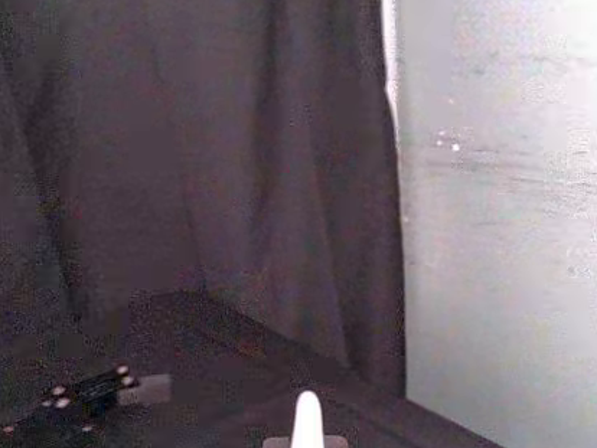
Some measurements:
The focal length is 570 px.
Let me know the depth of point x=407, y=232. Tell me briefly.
I'd say 88.5 centimeters.
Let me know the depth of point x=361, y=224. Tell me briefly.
I'd say 85.5 centimeters.
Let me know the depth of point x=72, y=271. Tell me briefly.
I'd say 75.5 centimeters.
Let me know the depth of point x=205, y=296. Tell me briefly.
I'd say 81.8 centimeters.
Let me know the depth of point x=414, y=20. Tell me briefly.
I'd say 78.4 centimeters.
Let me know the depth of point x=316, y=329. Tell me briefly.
I'd say 90.9 centimeters.
